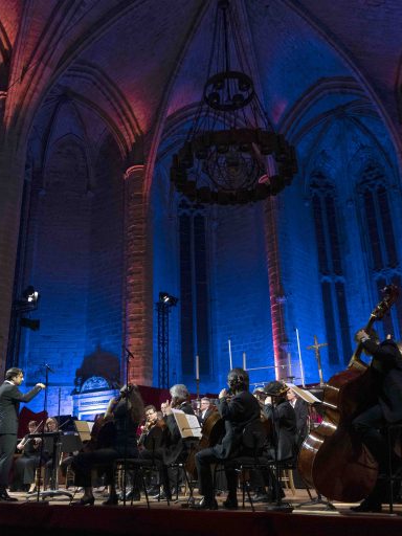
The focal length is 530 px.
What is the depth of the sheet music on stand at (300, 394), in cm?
493.8
